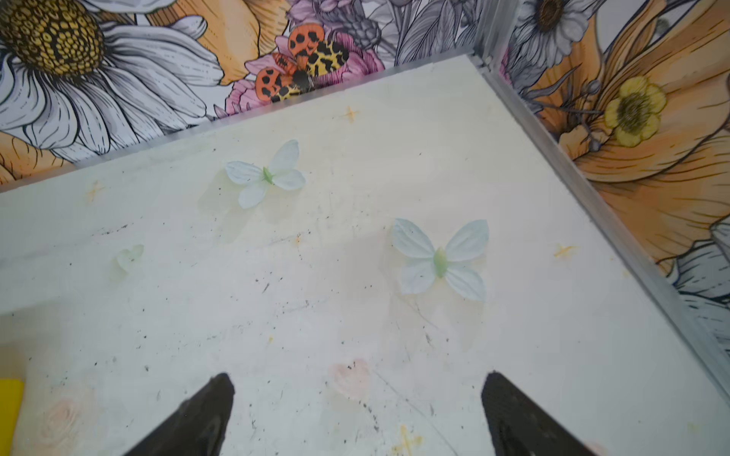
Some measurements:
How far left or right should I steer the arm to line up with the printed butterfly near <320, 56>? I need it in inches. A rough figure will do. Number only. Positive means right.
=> -2
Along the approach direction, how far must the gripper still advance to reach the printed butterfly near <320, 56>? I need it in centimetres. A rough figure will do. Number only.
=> 40
